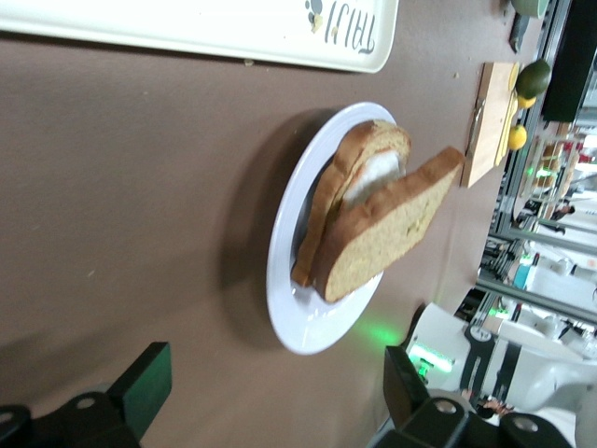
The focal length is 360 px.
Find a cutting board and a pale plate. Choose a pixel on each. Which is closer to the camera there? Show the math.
Cutting board: at (494, 88), depth: about 69.6 cm
Pale plate: at (308, 324), depth: about 31.1 cm
Compare the depths: 31.1 < 69.6
Closer to the camera: pale plate
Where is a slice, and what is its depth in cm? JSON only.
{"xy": [369, 235], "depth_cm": 25.9}
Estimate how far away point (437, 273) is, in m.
0.775
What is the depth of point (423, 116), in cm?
47.6
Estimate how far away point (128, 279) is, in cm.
19.2
